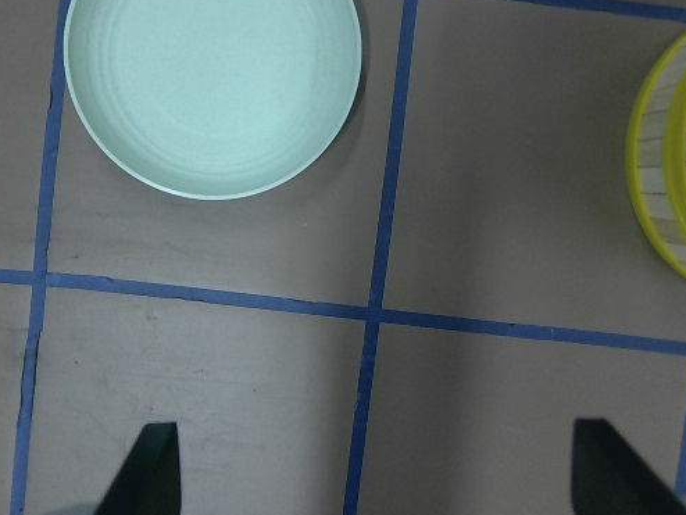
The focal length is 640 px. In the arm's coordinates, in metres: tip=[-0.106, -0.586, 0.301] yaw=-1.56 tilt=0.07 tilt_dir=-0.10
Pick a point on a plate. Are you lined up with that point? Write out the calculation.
Plate: at (214, 32)
Where the gripper would land: (335, 271)
Gap right in the image ≈ -0.085 m
Gap up in the image ≈ 0.170 m
Image right, in the arm's axes = (cos(yaw), sin(yaw)) = (cos(-1.56), sin(-1.56)) = (0.011, -1.000)
Image up, in the arm's axes = (-sin(yaw), cos(yaw)) = (1.000, 0.011)
Move = gap right * image right + gap up * image up = -0.085 * (0.011, -1.000) + 0.170 * (1.000, 0.011) = (0.169, 0.087) m
Goal = tip + move = (-0.106, -0.586) + (0.169, 0.087) = (0.063, -0.499) m
Distance to move = sqrt(0.169^2 + 0.087^2) = 0.190 m
Lined up (within 0.02 m)? 0.190 >= 0.02, so no
